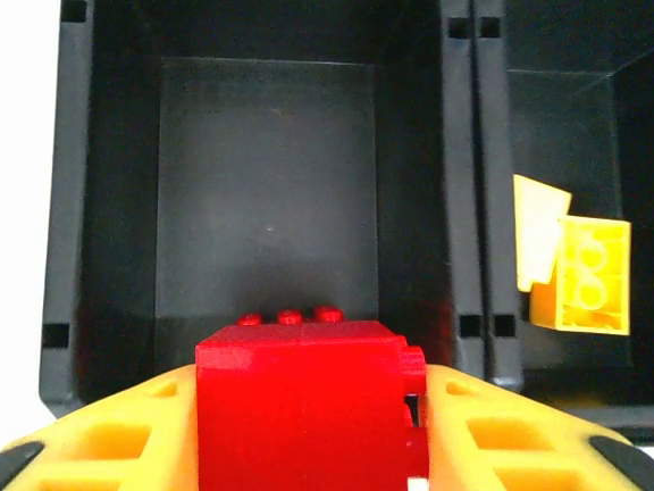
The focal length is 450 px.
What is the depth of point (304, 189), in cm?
20.2
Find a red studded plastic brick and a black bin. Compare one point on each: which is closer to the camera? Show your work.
Red studded plastic brick: pixel (302, 419), depth ≈ 7.7 cm
Black bin: pixel (265, 139), depth ≈ 20.3 cm
Depths: 7.7 < 20.3
Closer: red studded plastic brick
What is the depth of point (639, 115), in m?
0.20
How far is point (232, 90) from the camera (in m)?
0.20
